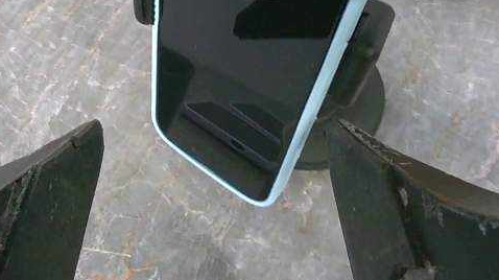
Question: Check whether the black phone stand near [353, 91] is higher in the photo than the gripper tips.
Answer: Yes

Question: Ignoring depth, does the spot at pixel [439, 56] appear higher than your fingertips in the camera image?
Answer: Yes

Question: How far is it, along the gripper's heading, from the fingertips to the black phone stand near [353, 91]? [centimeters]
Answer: 0.6 centimeters

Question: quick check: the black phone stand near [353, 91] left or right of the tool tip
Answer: Right

